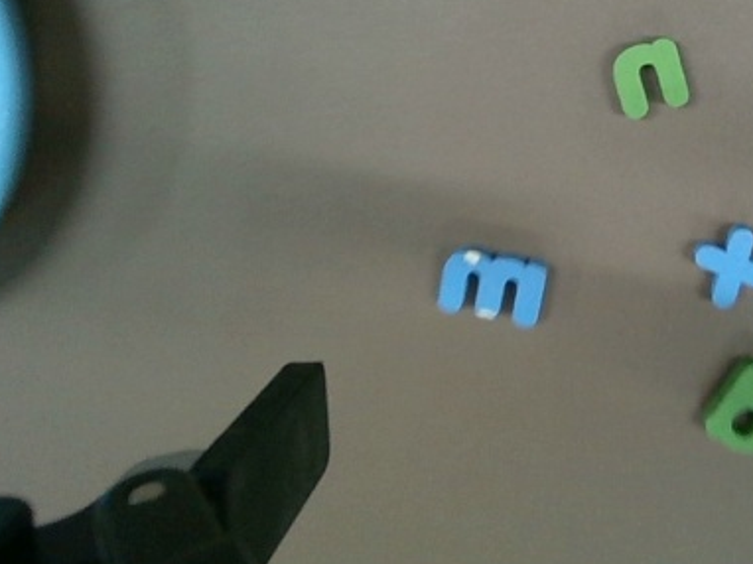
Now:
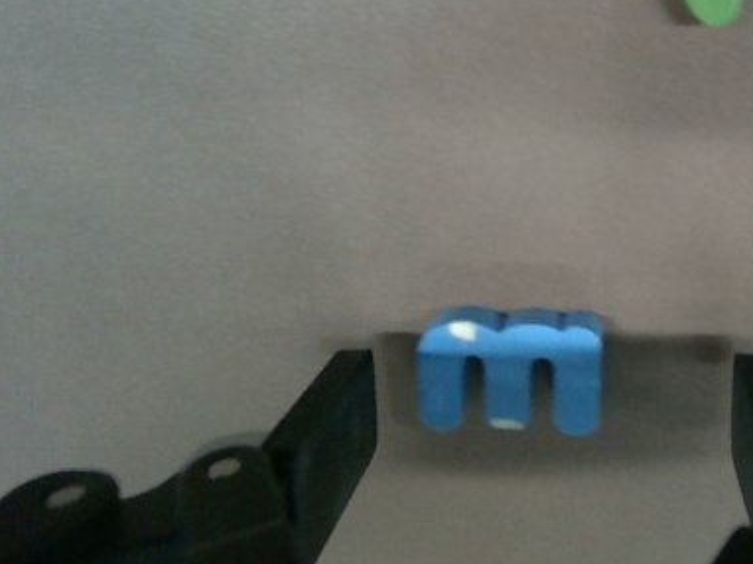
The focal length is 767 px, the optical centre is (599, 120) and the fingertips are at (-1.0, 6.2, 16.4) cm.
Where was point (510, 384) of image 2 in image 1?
[492, 292]
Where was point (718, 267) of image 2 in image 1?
[616, 247]
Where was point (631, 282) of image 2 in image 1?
[567, 246]
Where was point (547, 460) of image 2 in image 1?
[503, 341]
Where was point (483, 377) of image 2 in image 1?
[477, 286]
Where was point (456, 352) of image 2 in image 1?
[464, 269]
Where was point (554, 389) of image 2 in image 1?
[516, 299]
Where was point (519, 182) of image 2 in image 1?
[516, 182]
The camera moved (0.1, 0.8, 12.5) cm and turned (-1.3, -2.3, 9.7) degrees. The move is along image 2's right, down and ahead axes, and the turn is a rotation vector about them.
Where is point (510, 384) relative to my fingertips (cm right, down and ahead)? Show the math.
Match in image 1: (492, 292)
Lens distortion: small
With the camera's turn undone = (492, 292) rotated by (1.3, 2.3, -9.7) degrees = (552, 286)
Parallax in y = 286 - 384 = -98 px
Pixels from centre = 286 - 120 = 166 px
Depth = (focal length * move down - pixels from centre * move ahead) / parallax = (767 * 0.8 - 166 * 12.5) / (-98) = (613.6 - 2075) / (-98) = -1461.4 / (-98) = 14.9 cm
Right of the camera = (x - centre x) * depth / focal length = (510 - 599) * 14.9 / 767 = -1.7 cm
Down from the camera = (y - centre y) * depth / focal length = (384 - 120) * 14.9 / 767 = 5.1 cm
Offset = (right, down, depth) - fingertips = (-1.7, 5.1, 14.9) - (-1.0, 6.2, 16.4) = (-0.7, -1.1, -1.5) cm
Between the fingers? maybe
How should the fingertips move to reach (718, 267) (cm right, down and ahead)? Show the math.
Match in image 1: (616, 247)
Lens distortion: small
With the camera's turn undone = (616, 247) rotated by (1.3, 2.3, -9.7) degrees = (666, 222)
Parallax in x = 666 - 718 = -52 px
Pixels from centre = 666 - 599 = 67 px
Depth = (focal length * move right - pixels from centre * move ahead) / parallax = (767 * 0.1 - 67 * 12.5) / (-52) = (76.7 - 837.5) / (-52) = -760.8 / (-52) = 14.6 cm
Right of the camera = (x - centre x) * depth / focal length = (718 - 599) * 14.6 / 767 = 2.3 cm
Down from the camera = (y - centre y) * depth / focal length = (267 - 120) * 14.6 / 767 = 2.8 cm
Offset = (right, down, depth) - fingertips = (2.3, 2.8, 14.6) - (-1.0, 6.2, 16.4) = (3.3, -3.4, -1.8) cm
Between the fingers? no
